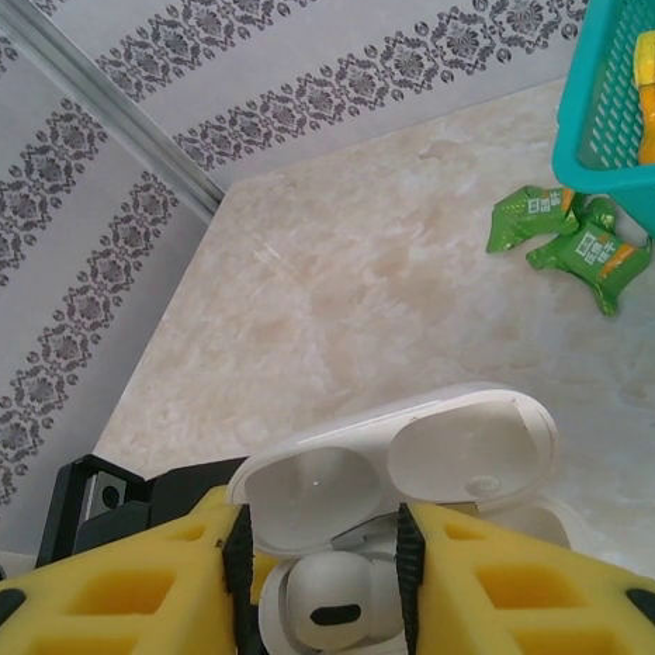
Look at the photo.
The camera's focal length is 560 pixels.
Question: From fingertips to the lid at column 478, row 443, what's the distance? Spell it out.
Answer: Thirty millimetres.

